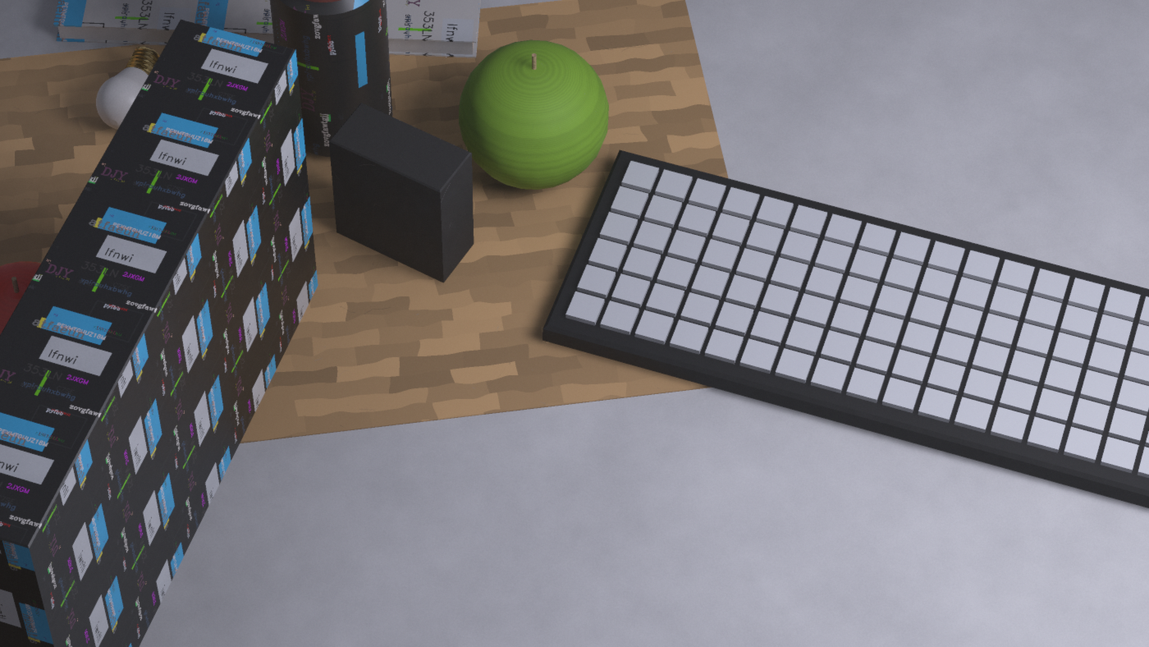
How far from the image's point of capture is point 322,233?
5.122 ft

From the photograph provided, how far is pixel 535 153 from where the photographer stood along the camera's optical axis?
5.023 feet

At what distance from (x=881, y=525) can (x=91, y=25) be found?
53.6cm

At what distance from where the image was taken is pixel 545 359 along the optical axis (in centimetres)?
151.2

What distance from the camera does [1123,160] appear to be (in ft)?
5.25

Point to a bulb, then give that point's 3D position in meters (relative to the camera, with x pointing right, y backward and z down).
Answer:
(125,87), at (-0.246, -1.582, -0.129)

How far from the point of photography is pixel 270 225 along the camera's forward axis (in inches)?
56.19

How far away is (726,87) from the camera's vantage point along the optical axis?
5.346ft

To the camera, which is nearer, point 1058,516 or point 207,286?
point 207,286

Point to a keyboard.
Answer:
(865, 324)

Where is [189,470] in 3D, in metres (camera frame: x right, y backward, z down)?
(-0.188, -1.406, 0.071)

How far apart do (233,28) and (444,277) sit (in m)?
0.21

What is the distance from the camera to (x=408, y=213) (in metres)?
1.51

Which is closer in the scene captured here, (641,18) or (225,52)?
(225,52)

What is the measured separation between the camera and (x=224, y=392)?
1427mm

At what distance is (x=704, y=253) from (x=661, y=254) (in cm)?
2.3

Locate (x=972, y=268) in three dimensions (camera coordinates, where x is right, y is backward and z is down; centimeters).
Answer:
(21.1, -153.1, -2.9)

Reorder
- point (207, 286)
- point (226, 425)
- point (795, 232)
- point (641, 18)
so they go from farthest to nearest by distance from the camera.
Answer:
point (641, 18)
point (795, 232)
point (226, 425)
point (207, 286)

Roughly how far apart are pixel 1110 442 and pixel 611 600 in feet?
0.88
